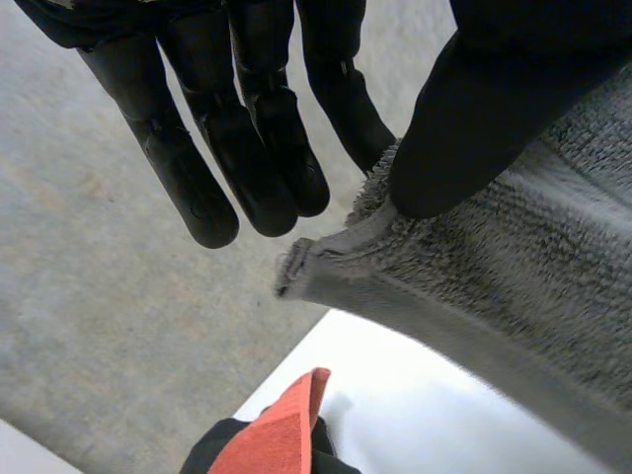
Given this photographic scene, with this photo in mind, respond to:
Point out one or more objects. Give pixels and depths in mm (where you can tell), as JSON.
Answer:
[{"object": "dark garment", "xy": [209, 458], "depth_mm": 385}, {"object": "orange cloth", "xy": [280, 434], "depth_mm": 356}, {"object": "towel", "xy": [513, 286]}]

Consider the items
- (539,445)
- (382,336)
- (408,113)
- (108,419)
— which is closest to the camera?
(539,445)

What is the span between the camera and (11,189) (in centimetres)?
53.6

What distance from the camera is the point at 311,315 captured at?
2.218ft

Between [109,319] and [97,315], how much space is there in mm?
18

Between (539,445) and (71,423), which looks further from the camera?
(71,423)

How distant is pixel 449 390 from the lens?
0.349m

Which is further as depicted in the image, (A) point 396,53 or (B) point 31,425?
(A) point 396,53

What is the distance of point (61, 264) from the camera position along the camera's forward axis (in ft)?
1.837

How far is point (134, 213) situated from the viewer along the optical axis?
0.584m

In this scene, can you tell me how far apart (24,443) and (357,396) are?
0.485 meters

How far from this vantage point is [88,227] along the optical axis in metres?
0.567

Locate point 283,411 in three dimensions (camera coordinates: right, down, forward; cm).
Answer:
(-3.4, 17.4, 39.2)

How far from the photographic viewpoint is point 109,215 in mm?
574

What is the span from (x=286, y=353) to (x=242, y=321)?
0.315ft

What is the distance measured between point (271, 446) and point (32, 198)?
1.571 ft

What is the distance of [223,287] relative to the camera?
630 millimetres

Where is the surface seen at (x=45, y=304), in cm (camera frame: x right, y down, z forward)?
(-39.3, 9.3, 55.8)
